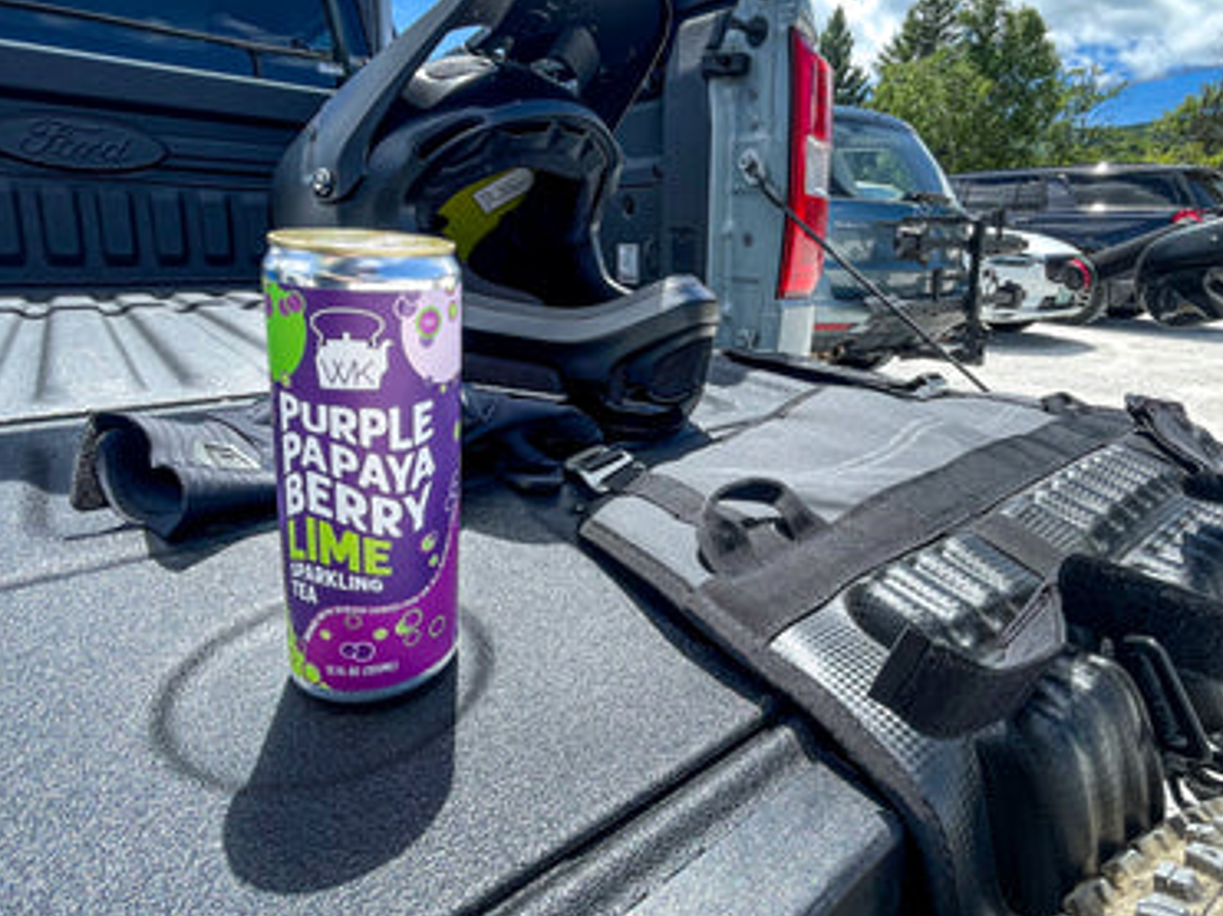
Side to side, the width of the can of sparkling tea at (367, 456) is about 6.1 centimeters.
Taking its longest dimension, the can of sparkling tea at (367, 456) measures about 15.3 centimeters.
